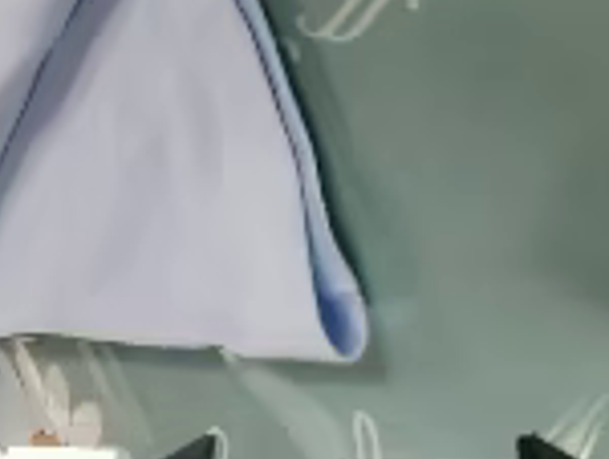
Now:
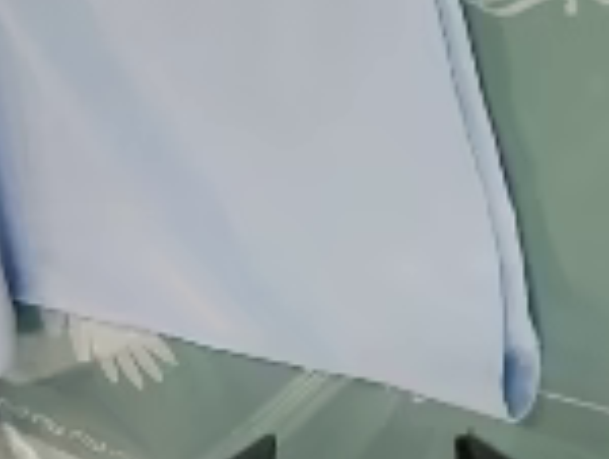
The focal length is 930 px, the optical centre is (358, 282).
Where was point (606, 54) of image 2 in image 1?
[466, 43]
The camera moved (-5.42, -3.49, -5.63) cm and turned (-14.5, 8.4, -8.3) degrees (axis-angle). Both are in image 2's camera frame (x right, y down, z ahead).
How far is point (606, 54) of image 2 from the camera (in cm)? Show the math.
Match in image 1: (466, 43)
Lens distortion: small
With the camera's turn undone = (466, 43) rotated by (14.5, -8.4, 8.3) degrees = (388, -217)
Parallax in y = -217 - 54 = -271 px
Pixels from centre = -217 - 282 = -499 px
Depth = (focal length * move down - pixels from centre * move ahead) / parallax = (930 * (-3.49) - (-499) * (-5.63)) / (-271) = (-3245.7 - 2809.37) / (-271) = -6055.07 / (-271) = 22.3 cm
